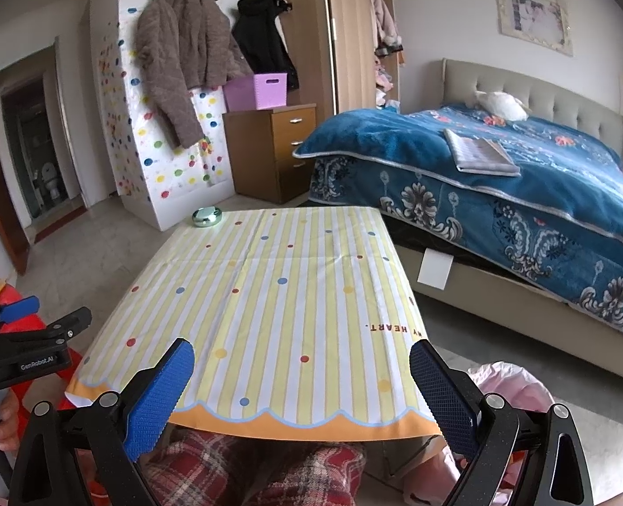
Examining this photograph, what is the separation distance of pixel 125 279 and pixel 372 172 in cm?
121.7

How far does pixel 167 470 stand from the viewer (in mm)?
251

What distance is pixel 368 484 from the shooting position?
0.439 m

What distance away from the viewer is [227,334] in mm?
315

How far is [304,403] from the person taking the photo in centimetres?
23.7

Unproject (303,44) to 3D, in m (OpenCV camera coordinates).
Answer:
(-0.038, -1.313, 1.353)

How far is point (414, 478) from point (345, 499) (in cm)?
22.0

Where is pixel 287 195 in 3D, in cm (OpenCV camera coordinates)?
(-14.9, -35.3, 166.9)

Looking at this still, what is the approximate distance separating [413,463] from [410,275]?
1.624 ft

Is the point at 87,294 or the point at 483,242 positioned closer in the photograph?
the point at 483,242

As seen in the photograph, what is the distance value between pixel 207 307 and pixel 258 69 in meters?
1.678

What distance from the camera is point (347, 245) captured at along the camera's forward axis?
0.472 m

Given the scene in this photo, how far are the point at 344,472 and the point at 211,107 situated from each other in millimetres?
1834

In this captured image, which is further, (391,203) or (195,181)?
(195,181)

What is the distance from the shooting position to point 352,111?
65.4 centimetres

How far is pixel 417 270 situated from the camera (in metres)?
0.713

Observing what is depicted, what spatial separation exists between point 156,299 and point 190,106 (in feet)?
4.086

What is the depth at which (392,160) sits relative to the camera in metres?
0.583

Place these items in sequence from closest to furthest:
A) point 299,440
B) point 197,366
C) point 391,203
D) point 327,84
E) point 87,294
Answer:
point 299,440, point 197,366, point 391,203, point 87,294, point 327,84

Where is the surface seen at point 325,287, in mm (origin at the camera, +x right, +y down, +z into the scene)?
(20, 48, 383)

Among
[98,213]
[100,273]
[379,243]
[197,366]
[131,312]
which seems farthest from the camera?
[98,213]

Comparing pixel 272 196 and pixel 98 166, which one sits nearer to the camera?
pixel 272 196

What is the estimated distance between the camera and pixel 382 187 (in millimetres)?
663
